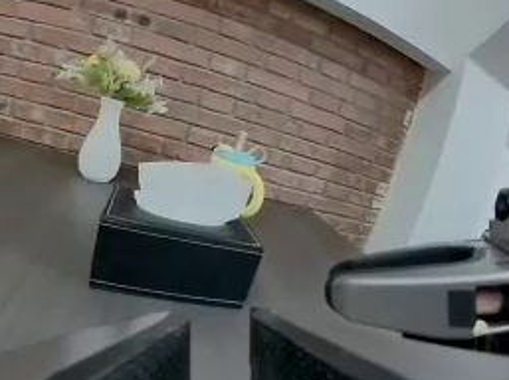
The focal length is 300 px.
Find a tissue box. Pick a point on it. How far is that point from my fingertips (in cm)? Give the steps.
Where the fingertips would meet: pixel (238, 308), depth: about 11.0 cm
Tissue box: pixel (151, 256), depth: about 34.7 cm
Forward = object depth - fingertip depth = 34.7 - 11.0 = 23.7 cm
Right of the fingertips: about -8.8 cm
Down from the fingertips: about 5.0 cm
Total distance = sqrt(forward^2 + right^2 + down^2) = sqrt(23.7^2 + (-8.8)^2 + 5.0^2) = 25.8 cm
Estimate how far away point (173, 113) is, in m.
0.917
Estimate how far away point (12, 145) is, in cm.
76.3
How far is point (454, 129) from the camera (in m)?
0.926
